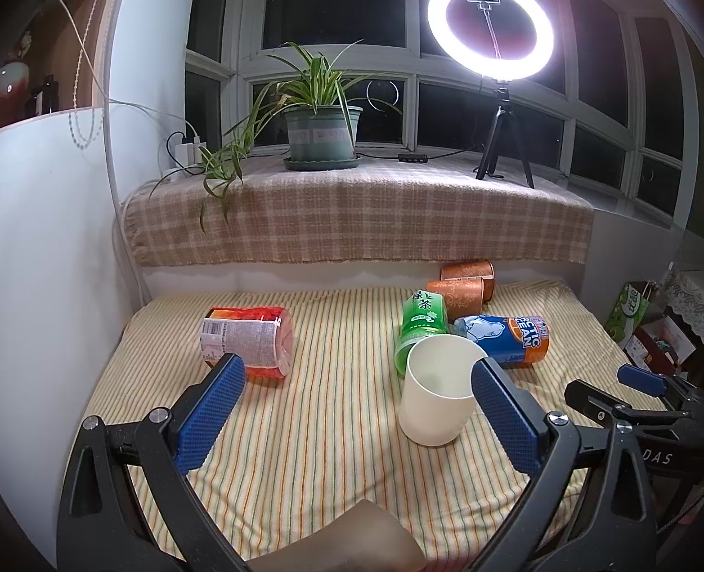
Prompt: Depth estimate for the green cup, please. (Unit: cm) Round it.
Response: About 31 centimeters

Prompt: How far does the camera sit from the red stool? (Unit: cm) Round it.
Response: This photo doesn't show any red stool.

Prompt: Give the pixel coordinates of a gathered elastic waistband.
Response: There isn't a gathered elastic waistband in this view.

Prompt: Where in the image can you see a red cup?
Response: (247, 341)

